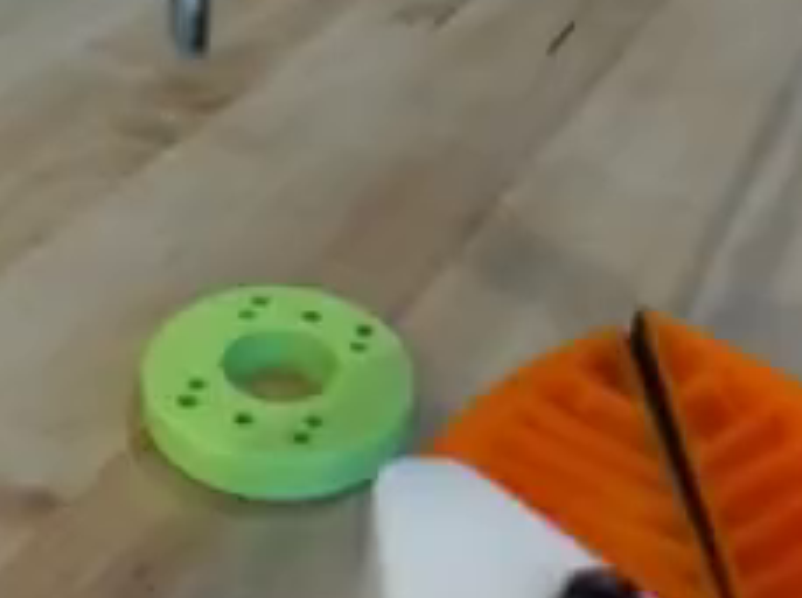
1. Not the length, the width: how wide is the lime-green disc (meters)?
0.085 meters.
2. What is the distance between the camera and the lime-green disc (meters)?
0.431 meters.
